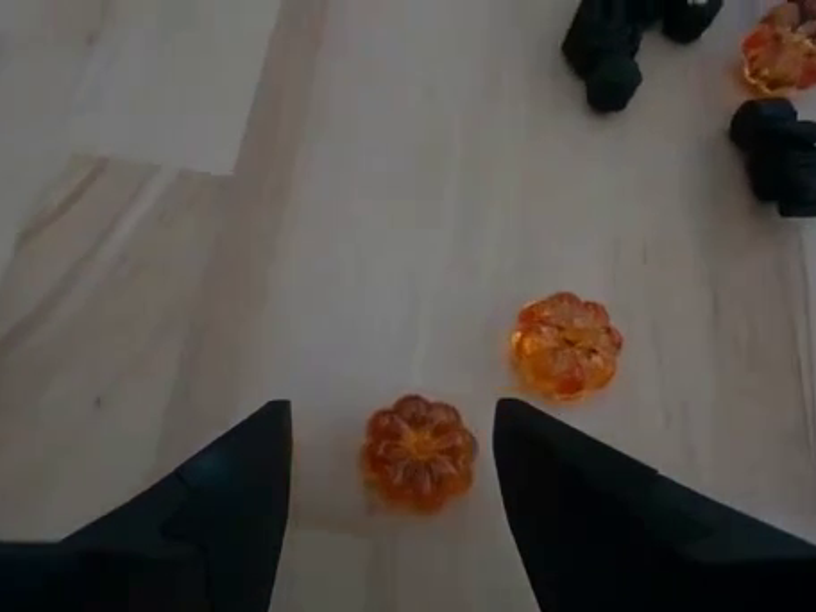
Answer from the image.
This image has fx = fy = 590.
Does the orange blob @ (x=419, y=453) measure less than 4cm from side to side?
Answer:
yes
